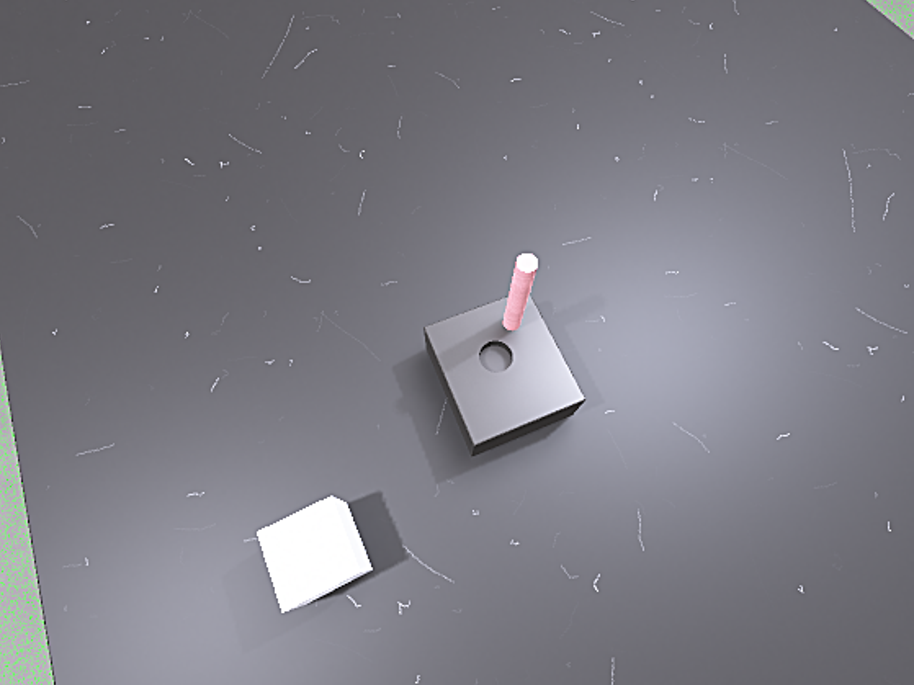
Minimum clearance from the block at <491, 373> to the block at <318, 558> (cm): 7.3 cm
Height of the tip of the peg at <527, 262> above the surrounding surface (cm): 6.2 cm
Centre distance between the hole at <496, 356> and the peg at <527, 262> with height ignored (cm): 2.2 cm
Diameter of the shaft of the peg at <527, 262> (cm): 1.0 cm
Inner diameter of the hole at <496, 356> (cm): 1.8 cm
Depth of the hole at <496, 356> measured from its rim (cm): 0.7 cm
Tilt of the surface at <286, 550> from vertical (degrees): 90°
